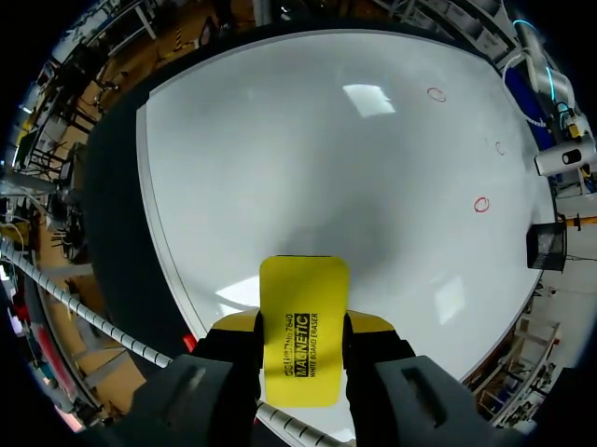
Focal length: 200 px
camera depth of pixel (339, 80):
0.170 m
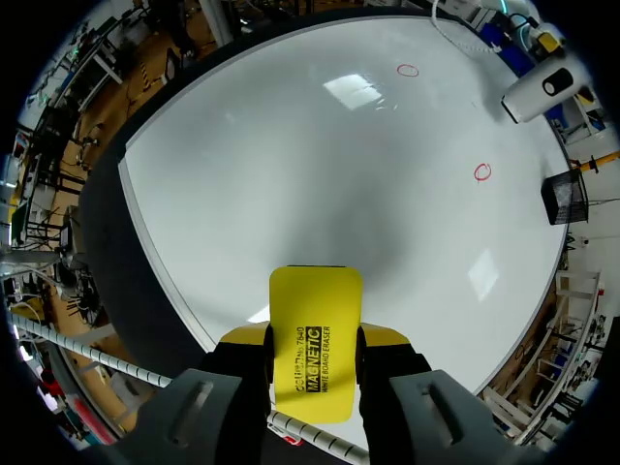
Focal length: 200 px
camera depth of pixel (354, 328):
0.091 m
